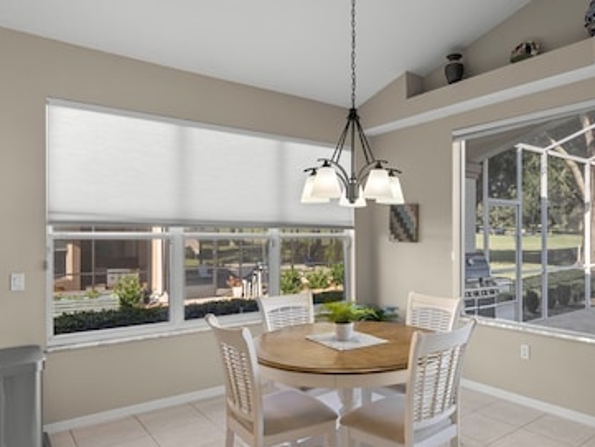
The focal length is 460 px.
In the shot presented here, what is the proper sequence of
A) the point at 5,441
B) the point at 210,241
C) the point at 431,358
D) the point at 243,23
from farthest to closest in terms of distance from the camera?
the point at 210,241 → the point at 243,23 → the point at 5,441 → the point at 431,358

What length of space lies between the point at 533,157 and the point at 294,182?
2.25m

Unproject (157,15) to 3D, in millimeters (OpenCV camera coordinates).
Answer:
(-940, -1449, 3438)

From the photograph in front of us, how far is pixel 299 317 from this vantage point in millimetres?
3482

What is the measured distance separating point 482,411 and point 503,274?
47.5 inches

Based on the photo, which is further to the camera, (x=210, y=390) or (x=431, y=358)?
(x=210, y=390)

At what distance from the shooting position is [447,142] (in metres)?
4.15

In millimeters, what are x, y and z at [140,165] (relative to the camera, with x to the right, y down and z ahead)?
(-1205, -454, 3919)

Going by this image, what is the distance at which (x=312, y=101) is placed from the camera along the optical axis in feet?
15.5

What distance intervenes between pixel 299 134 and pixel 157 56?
1416mm

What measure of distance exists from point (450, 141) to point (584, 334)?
6.63 ft

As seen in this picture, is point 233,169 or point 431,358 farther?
point 233,169

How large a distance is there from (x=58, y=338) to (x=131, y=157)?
4.74 ft

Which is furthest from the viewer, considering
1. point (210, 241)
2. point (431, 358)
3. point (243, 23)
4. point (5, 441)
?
point (210, 241)

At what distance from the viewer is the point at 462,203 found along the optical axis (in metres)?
4.08

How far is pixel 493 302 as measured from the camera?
3.92 meters

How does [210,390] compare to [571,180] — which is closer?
[571,180]

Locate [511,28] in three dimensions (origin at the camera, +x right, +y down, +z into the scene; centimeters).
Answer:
(180, -163, 361)

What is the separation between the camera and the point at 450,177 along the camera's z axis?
4.10 m

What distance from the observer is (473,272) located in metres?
4.01

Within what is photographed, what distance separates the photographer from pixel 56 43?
3.63m

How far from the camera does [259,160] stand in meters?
4.44

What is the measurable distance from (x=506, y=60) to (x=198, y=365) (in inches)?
145
